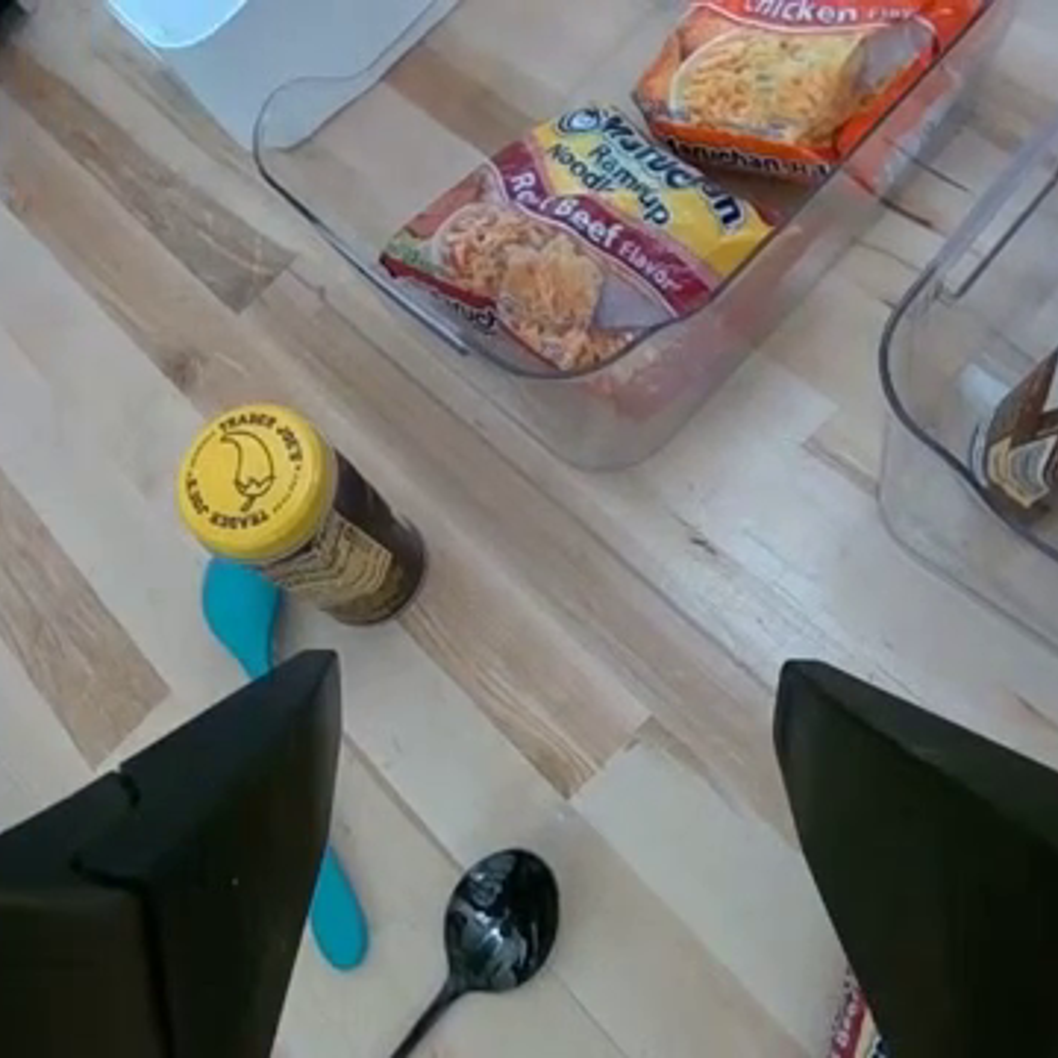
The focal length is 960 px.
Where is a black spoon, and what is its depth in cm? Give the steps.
Location: (504, 909)
Endpoints: (447, 950), (530, 980)
Size in the image = sqrt((530 - 447)^2 + (980 - 950)^2) = 88 px
Real size: about 2.9 cm
Depth = focal length * real size / size in the image = 960 * 2.9 / 88 = 31.6 cm
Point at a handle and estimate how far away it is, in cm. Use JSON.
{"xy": [339, 924], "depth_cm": 34.3}
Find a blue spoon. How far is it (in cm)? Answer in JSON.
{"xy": [242, 598], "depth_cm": 38.7}
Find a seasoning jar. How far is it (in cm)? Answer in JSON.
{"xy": [280, 509], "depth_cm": 28.3}
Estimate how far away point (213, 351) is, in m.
0.445
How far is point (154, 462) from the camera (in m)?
0.435
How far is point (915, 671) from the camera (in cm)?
32.5
